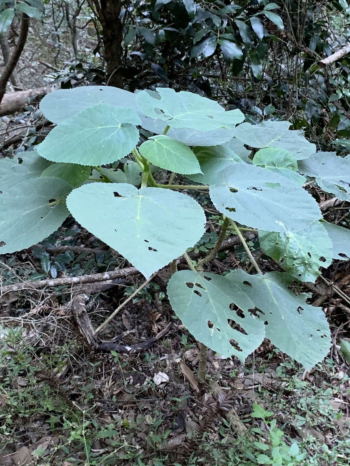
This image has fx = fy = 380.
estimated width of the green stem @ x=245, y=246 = 1 centimetre
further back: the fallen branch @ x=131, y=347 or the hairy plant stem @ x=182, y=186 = The fallen branch
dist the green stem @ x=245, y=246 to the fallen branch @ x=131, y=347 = 61 centimetres
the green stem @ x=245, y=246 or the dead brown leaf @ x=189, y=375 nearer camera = The green stem
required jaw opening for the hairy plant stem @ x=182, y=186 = 1 centimetre
